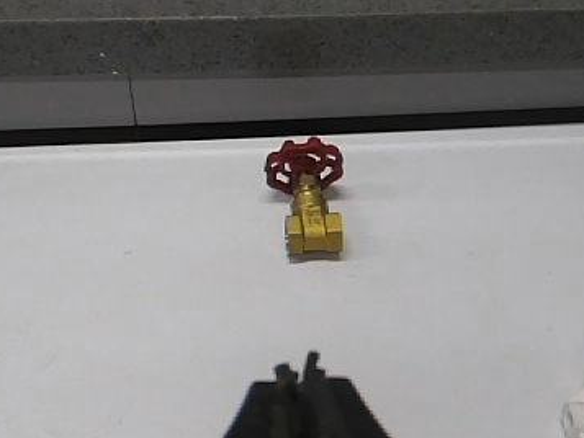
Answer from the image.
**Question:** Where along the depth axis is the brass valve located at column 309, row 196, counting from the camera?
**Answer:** I'd say 0.500 meters.

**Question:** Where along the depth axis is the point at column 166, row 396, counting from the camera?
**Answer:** I'd say 0.415 meters.

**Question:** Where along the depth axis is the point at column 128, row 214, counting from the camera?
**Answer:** I'd say 0.526 meters.

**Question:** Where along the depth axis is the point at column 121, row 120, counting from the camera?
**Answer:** I'd say 0.587 meters.

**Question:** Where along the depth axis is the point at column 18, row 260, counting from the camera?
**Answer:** I'd say 0.493 meters.

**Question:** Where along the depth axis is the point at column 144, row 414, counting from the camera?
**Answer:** I'd say 0.405 meters.

